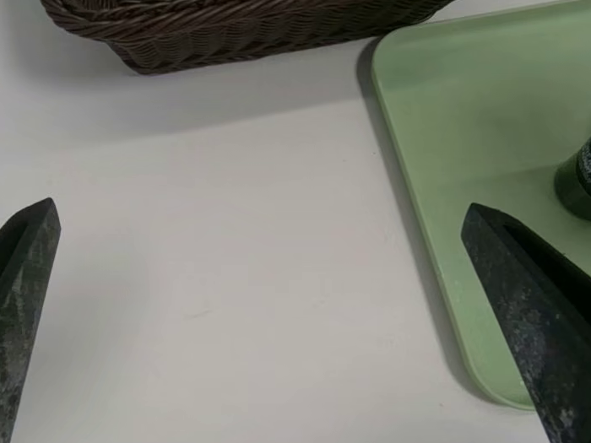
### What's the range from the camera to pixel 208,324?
33.4 centimetres

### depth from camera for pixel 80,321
32.5 centimetres

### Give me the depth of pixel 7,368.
8.4 centimetres

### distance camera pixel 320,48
41.3 centimetres

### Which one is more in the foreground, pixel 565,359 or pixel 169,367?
Pixel 565,359

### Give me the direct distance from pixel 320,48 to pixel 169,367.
25.4 centimetres

